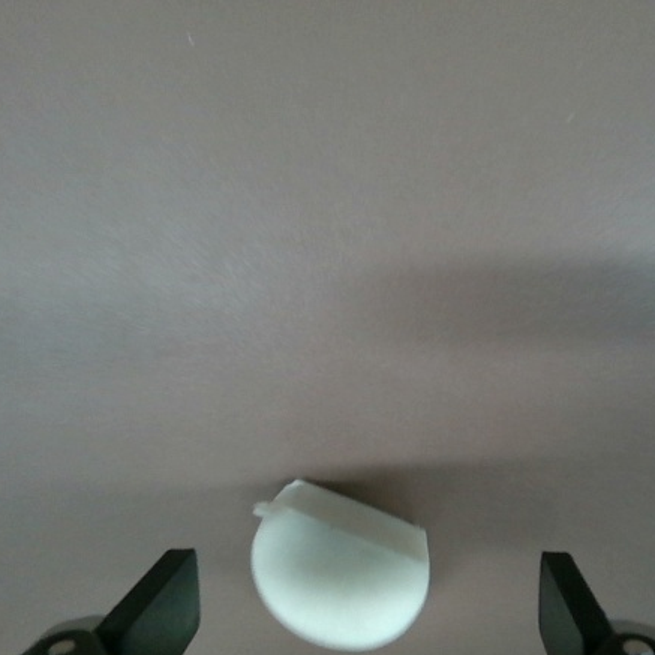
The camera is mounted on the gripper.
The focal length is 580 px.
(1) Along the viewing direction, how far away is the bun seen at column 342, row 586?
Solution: 0.204 metres.
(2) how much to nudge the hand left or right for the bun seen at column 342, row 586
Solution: 0.012 metres left.
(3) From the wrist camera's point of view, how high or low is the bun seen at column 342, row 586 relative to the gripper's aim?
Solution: 0.019 metres down.
